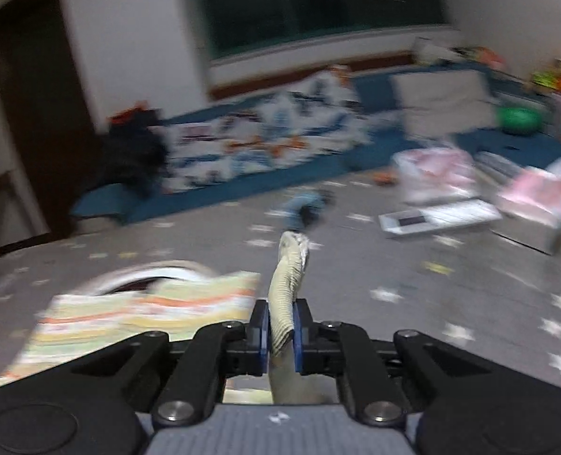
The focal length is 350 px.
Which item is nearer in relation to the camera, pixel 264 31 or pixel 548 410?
pixel 548 410

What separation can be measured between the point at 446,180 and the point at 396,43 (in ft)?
7.95

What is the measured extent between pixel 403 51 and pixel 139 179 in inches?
81.07

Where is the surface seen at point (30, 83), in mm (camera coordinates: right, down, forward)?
(-1888, -1079, 1991)

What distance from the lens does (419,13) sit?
8.053ft

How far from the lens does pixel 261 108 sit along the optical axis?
1928mm

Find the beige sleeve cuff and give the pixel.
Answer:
(288, 274)

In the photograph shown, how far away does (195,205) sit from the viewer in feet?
5.35

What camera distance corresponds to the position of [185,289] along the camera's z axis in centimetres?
45.2

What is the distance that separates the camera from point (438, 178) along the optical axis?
509 millimetres

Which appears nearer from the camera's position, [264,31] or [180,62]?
[180,62]

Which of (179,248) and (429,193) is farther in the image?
(179,248)

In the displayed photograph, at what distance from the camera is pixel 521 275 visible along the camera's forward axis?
0.32m

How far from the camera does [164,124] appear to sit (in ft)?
6.70

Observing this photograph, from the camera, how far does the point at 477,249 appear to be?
0.38 m

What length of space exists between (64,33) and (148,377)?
2754 millimetres

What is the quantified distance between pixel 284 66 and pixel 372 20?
900 millimetres

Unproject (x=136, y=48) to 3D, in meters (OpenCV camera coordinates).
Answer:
(-0.934, -1.157, 1.930)
